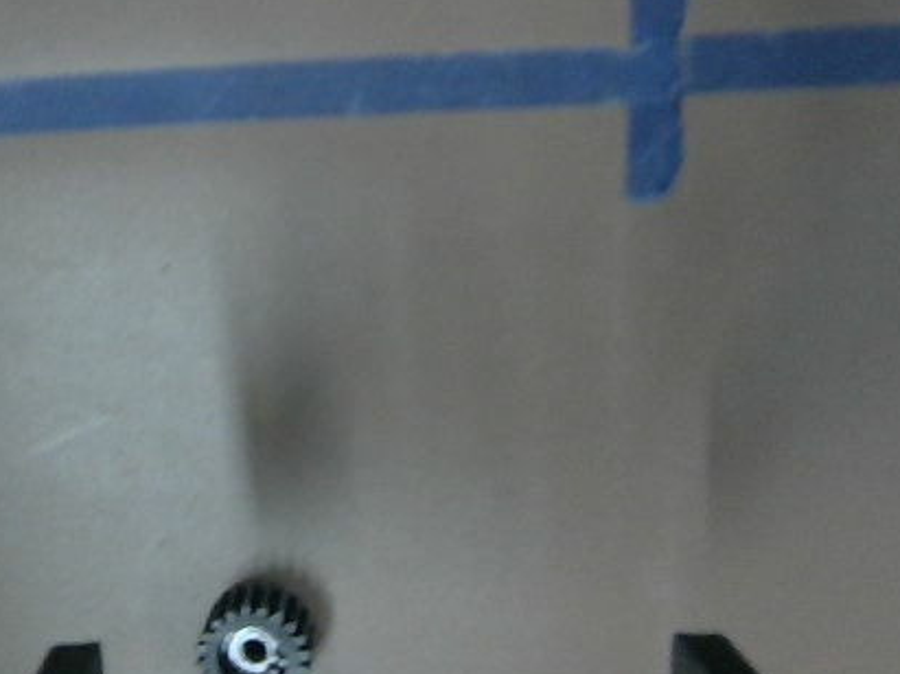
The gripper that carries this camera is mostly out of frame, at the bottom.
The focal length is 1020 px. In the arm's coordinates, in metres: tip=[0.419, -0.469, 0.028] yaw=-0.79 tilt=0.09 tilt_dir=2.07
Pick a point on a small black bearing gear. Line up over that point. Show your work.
Small black bearing gear: pixel (255, 642)
Spot straight below the gripper: (384, 586)
Error right in the picture ≈ -0.025 m
Error up in the picture ≈ -0.009 m
Picture right, in the arm's axes = (cos(yaw), sin(yaw)) = (cos(-0.79), sin(-0.79)) = (0.704, -0.710)
Picture up, in the arm's axes = (-sin(yaw), cos(yaw)) = (0.710, 0.704)
Move = error right × picture right + error up × picture up = -0.025 × (0.704, -0.710) + (-0.009) × (0.710, 0.704) = (-0.024, 0.011) m
Goal = tip + move = (0.419, -0.469) + (-0.024, 0.011) = (0.395, -0.458) m
Distance to move = √((-0.024)² + 0.011²) = 0.026 m
Lined up to begin with (within 0.02 m)? 0.026 ≥ 0.02, so no
